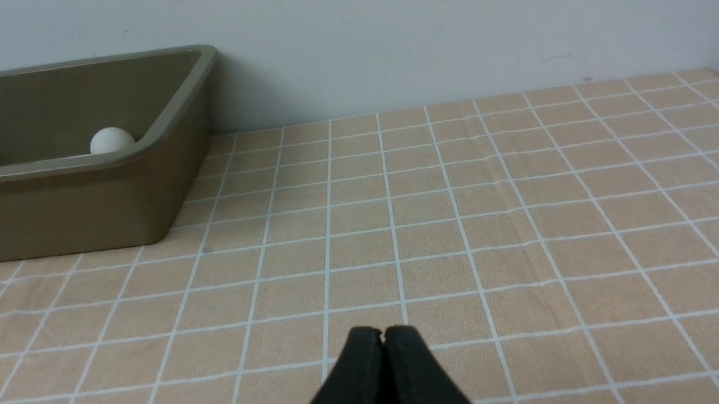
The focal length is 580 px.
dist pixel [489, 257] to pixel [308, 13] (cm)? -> 29.1 cm
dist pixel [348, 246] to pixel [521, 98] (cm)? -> 26.8 cm
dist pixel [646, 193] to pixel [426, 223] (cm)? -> 15.3 cm
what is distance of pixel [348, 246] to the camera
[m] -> 0.402 m
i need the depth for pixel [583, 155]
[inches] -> 17.9 in
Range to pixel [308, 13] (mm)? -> 529 mm
